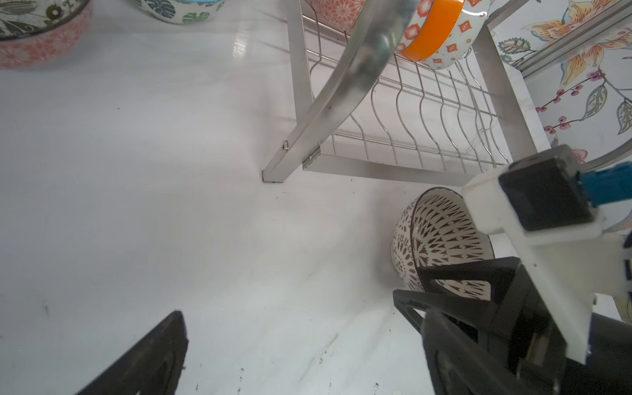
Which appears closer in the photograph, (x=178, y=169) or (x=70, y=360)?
(x=70, y=360)

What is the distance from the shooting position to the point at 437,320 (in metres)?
0.091

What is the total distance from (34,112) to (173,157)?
0.279ft

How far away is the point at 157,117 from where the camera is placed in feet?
0.608

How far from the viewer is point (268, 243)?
0.667ft

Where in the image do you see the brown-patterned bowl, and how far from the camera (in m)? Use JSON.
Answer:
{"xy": [437, 236], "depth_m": 0.257}

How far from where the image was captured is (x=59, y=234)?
0.466 feet

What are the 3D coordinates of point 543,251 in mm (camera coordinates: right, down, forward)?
(103, 23, 116)

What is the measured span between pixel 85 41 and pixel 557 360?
350 millimetres

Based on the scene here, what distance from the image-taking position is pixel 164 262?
6.50 inches

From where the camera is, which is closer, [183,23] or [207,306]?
[207,306]

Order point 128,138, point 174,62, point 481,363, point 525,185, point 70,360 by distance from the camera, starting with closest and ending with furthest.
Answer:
point 481,363
point 525,185
point 70,360
point 128,138
point 174,62

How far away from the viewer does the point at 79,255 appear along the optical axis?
0.474 ft

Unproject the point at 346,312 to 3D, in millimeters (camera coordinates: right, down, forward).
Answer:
(27, 96, 222)

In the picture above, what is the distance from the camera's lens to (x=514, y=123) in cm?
36.5

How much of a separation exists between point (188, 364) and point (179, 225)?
0.086m

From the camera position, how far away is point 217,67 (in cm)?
22.2

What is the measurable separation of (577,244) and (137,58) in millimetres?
304
